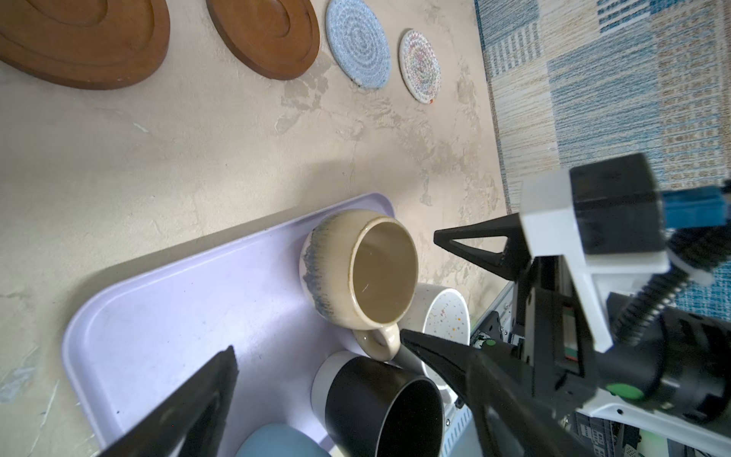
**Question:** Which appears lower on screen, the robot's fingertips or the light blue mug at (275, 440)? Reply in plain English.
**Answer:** The light blue mug at (275, 440) is lower in the camera image.

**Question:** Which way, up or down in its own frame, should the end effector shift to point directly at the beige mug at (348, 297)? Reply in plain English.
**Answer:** To aim directly at the beige mug at (348, 297), the end effector must shift, in its own frame, down.

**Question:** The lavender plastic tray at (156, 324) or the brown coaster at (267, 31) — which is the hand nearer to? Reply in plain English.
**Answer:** The lavender plastic tray.

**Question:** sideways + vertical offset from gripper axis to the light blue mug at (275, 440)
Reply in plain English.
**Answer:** It's 2.3 inches to the left and 5.7 inches down in the gripper's frame.

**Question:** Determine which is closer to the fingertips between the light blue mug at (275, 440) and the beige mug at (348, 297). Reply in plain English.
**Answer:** I'd say the beige mug.

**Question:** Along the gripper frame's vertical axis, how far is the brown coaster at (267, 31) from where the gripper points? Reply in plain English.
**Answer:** In the gripper frame, the vertical correction needed to align with the brown coaster at (267, 31) is 5.1 inches up.

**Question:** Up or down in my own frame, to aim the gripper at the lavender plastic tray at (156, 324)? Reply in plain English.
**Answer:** Go down.

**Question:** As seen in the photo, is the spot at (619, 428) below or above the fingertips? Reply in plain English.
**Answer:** The spot at (619, 428) appears below the fingertips in the photo.

